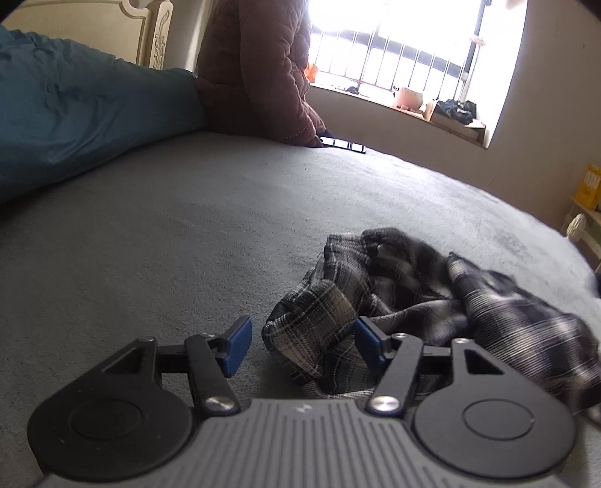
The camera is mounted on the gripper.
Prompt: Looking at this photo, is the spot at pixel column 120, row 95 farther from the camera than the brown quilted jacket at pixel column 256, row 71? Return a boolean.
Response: False

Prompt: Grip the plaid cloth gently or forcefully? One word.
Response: Gently

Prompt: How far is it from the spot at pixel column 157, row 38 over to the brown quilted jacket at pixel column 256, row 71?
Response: I'd say 60.3 centimetres.

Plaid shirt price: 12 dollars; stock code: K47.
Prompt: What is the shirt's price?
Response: The shirt costs 12 dollars.

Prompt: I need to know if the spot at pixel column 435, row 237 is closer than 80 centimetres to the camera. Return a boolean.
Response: True

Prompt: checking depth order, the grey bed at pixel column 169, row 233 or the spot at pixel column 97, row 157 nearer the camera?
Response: The grey bed at pixel column 169, row 233 is nearer.

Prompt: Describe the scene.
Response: A crumpled dark plaid cloth lies on a grey-covered bed, just beyond a black gripper with blue fingertips. A person in a brownish quilted jacket is at the far side, near a large blue pillow or cushion. Behind them, a bright window has railings outside and a few items on its sill.

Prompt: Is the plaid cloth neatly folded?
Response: No, it's crumpled.

